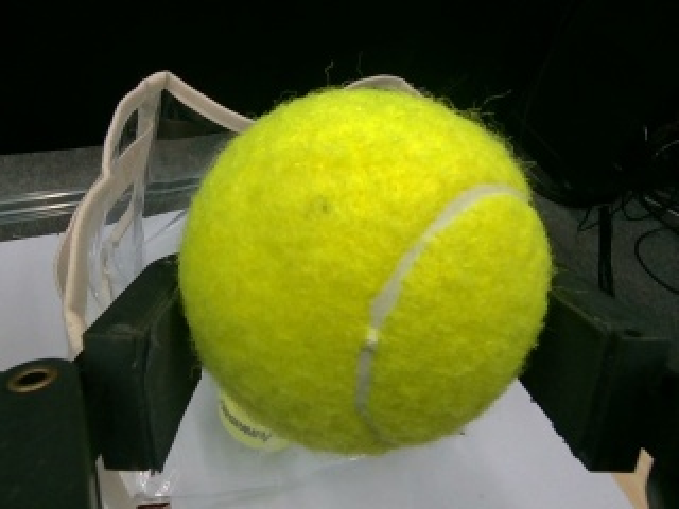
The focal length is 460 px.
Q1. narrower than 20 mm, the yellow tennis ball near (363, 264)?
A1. no

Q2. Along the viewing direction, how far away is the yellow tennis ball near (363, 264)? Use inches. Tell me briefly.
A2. From the viewpoint of this photo, the yellow tennis ball near (363, 264) is 1.9 in away.

